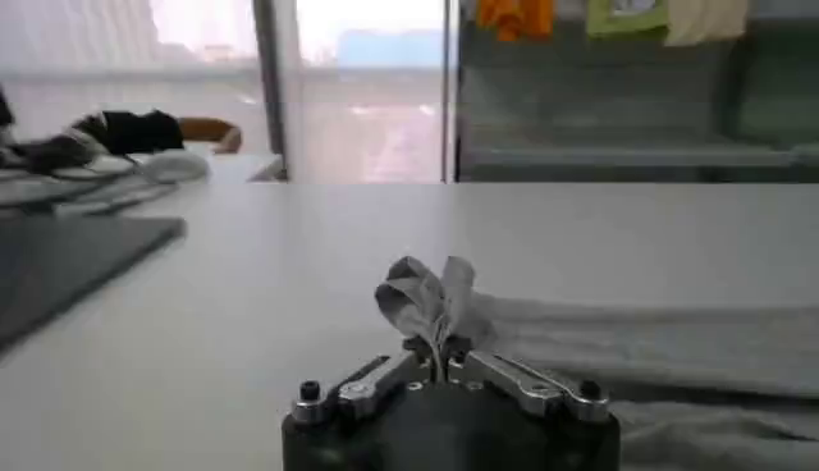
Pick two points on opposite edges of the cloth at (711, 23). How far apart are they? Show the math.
Physical size ~ 18.4 cm
Endpoints: (669, 23), (745, 23)
Size in pixels = 745 - 669 = 76 px
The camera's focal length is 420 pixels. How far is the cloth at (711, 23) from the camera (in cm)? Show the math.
Depth = focal length * physical size / size in pixels = 420 * 18.4 / 76 = 101.7 cm
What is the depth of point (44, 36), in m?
1.687
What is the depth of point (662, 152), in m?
1.135
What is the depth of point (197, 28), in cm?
164.4
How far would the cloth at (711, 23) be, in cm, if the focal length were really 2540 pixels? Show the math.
Depth = focal length * physical size / size in pixels = 2540 * 18.4 / 76 = 614.9 cm
